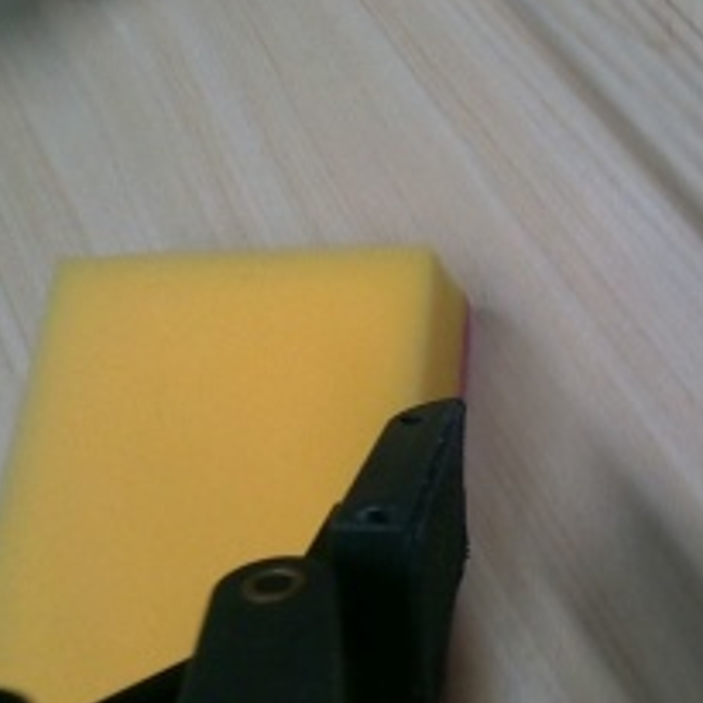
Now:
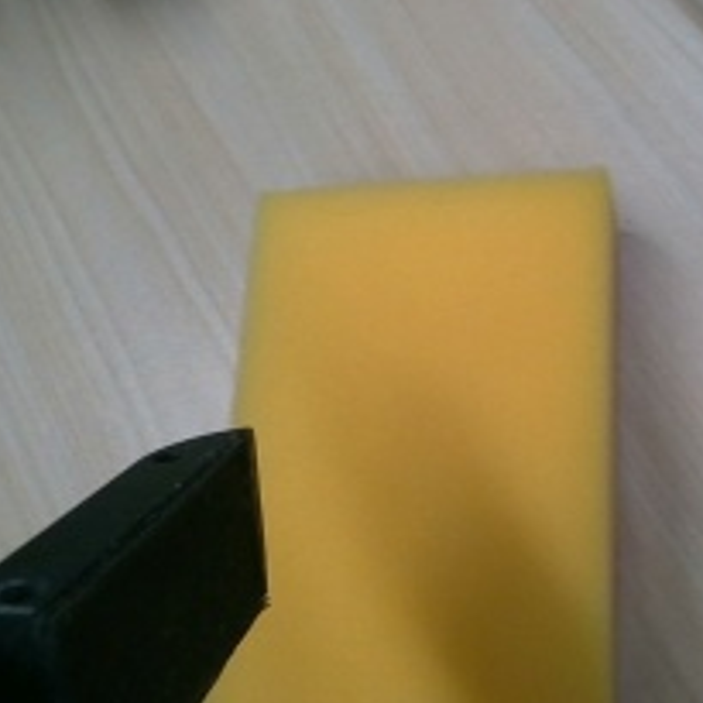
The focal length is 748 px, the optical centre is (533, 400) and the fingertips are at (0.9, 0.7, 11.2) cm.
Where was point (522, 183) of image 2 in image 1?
[341, 258]
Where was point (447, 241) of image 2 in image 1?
[253, 320]
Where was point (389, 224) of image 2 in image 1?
[192, 298]
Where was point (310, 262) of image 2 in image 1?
[102, 337]
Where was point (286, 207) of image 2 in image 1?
[84, 275]
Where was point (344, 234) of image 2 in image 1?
[143, 308]
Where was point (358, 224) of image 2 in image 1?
[159, 297]
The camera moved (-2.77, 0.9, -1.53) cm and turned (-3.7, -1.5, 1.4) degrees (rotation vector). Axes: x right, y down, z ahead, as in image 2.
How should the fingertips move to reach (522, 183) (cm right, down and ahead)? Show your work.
In image 1: (341, 258)
Lens distortion: small
Without the rotation = (341, 258) rotated by (3.7, 1.5, -1.4) degrees = (355, 213)
Shift in x = 355 - 522 = -167 px
Pixels from centre = 355 - 533 = -178 px
Depth = (focal length * move right - pixels from centre * move ahead) / shift = (748 * (-2.77) - (-178) * (-1.53)) / (-167) = (-2071.96 - 272.34) / (-167) = -2344.3 / (-167) = 14.0 cm
Right of the camera = (x - centre x) * depth / focal length = (522 - 533) * 14.0 / 748 = -0.2 cm
Down from the camera = (y - centre y) * depth / focal length = (183 - 400) * 14.0 / 748 = -4.1 cm
From the fingertips = (right, down, depth) - fingertips = (-0.2, -4.1, 14.0) - (0.9, 0.7, 11.2) = (-1.1, -4.8, 2.8) cm
Would the fingertips close on that exact spot? no
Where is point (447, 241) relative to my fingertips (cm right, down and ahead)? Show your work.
In image 1: (253, 320)
Lens distortion: small
Without the rotation = (253, 320) rotated by (3.7, 1.5, -1.4) degrees = (270, 278)
Shift in x = 270 - 447 = -177 px
Pixels from centre = 270 - 533 = -263 px
Depth = (focal length * move right - pixels from centre * move ahead) / shift = (748 * (-2.77) - (-263) * (-1.53)) / (-177) = (-2071.96 - 402.39) / (-177) = -2474.35 / (-177) = 14.0 cm
Right of the camera = (x - centre x) * depth / focal length = (447 - 533) * 14.0 / 748 = -1.6 cm
Down from the camera = (y - centre y) * depth / focal length = (241 - 400) * 14.0 / 748 = -3.0 cm
From the fingertips = (right, down, depth) - fingertips = (-1.6, -3.0, 14.0) - (0.9, 0.7, 11.2) = (-2.5, -3.7, 2.8) cm
Would the fingertips close on that exact spot? no
